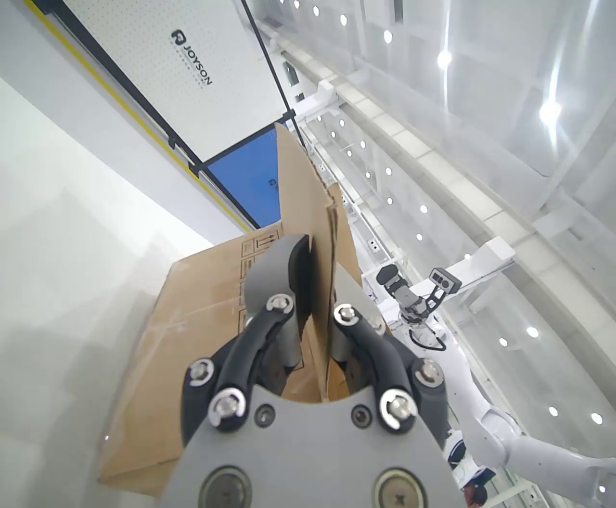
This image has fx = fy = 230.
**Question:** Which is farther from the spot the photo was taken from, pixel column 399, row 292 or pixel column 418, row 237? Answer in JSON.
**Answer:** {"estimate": "pixel column 418, row 237"}

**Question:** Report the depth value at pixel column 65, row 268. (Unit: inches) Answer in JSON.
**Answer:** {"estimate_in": 8.3}

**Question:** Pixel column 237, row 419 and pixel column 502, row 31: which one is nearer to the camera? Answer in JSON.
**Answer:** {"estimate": "pixel column 237, row 419"}

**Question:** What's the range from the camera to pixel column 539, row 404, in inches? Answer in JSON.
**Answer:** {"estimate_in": 217.5}

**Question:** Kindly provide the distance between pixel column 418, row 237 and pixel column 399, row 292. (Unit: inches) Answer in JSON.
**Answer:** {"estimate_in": 312.3}

